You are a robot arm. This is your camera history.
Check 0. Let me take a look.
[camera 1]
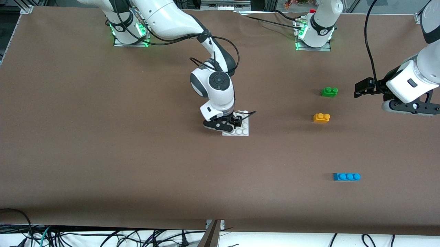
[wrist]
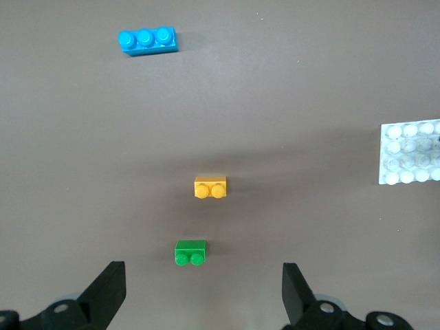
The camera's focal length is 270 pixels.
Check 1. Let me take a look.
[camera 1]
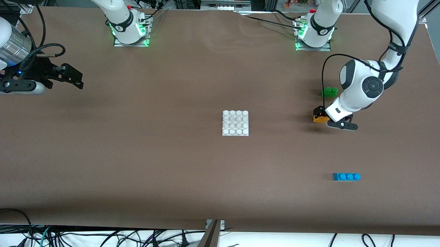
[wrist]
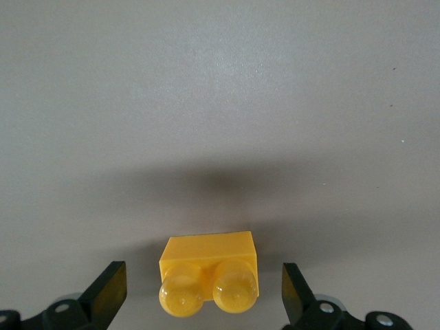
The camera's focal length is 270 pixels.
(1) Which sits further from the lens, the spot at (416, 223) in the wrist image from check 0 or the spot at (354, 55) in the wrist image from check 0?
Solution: The spot at (416, 223) in the wrist image from check 0, I'd say.
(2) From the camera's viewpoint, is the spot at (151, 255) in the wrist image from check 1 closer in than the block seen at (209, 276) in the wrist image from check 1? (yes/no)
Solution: no
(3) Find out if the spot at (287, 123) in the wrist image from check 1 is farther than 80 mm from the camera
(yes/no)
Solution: yes
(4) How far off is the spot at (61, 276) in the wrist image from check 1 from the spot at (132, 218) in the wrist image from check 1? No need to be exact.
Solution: ~72 mm
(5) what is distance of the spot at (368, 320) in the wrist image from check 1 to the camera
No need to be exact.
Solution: 97 mm from the camera.
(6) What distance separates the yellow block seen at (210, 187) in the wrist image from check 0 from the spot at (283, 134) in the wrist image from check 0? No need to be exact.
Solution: Around 180 mm, point to point.
